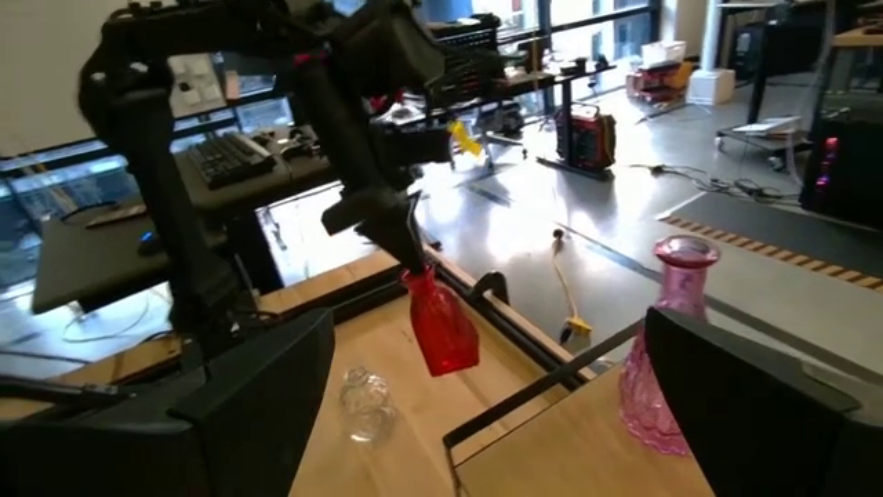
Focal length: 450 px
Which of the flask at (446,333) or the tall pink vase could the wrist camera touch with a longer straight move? The flask
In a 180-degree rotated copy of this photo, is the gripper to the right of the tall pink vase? Yes
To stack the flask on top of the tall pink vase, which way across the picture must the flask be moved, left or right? Right
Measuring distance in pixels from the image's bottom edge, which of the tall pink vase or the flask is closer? The flask
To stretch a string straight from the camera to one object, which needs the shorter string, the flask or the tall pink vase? The tall pink vase
